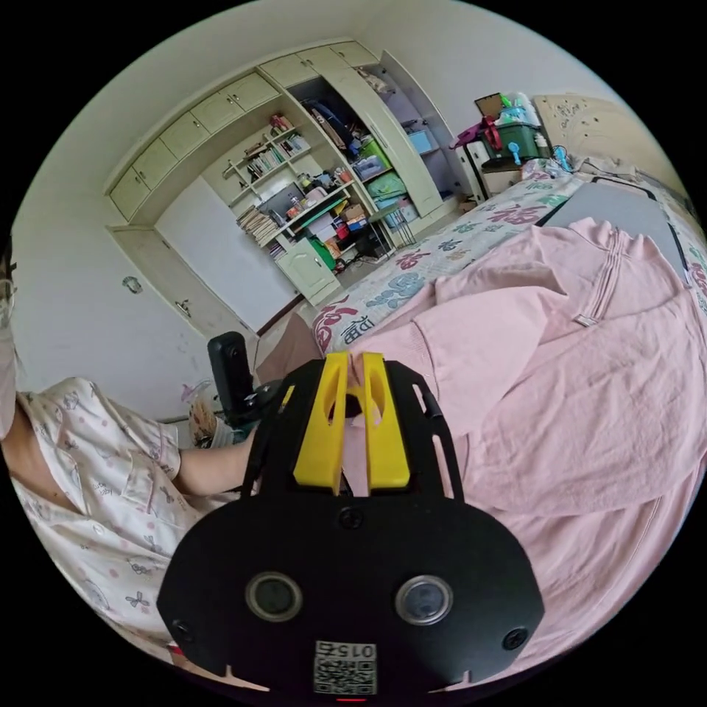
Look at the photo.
1. Estimate how far from the lens the surface at 314,294 is. Answer in meters.
3.44 m
2. Checking: how far is the surface at 310,271 from my camera right now? Answer in meters.
3.23 m
3. Which one is more distant from the lens: the surface at 240,293 or the surface at 489,206?
the surface at 240,293
4. Does the surface at 309,264 sit beyond the 7 m mark from the camera? (yes/no)
no
5. Which is the more faraway one, the surface at 286,188 or the surface at 236,289?
the surface at 236,289
6. how far is the surface at 309,264 from the surface at 240,293 in real life
Answer in meters.
1.51 m
7. Estimate, in the real 3D scene, the distance from the surface at 236,289 to the surface at 286,188. Answer in meters.
2.03 m
